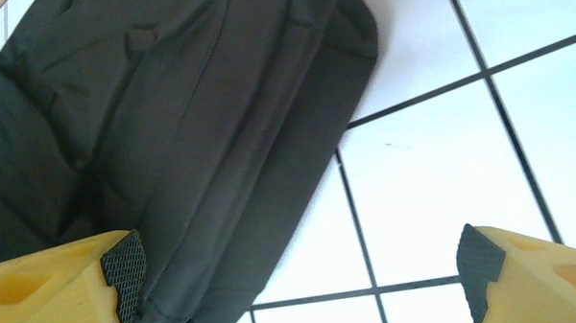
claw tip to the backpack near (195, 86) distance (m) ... 0.135
